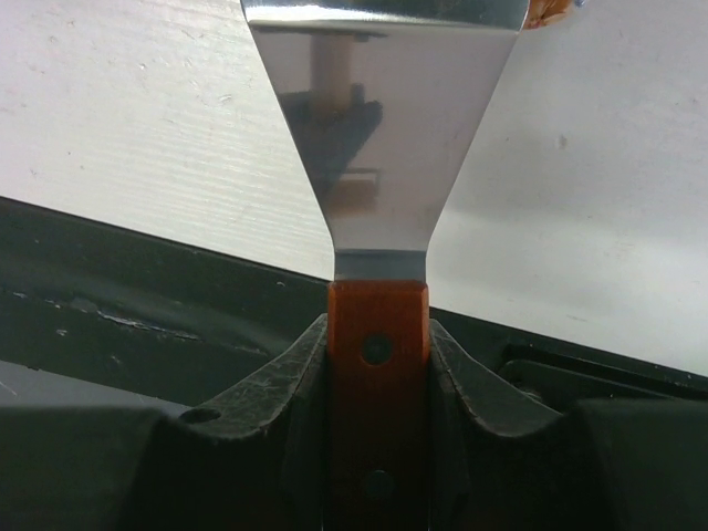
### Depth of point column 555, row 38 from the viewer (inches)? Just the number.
5.8

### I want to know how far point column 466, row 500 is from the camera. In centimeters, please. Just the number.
6.1

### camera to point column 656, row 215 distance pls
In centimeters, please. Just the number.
17.7

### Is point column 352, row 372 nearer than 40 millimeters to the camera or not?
Nope

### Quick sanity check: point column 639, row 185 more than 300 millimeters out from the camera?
Nope

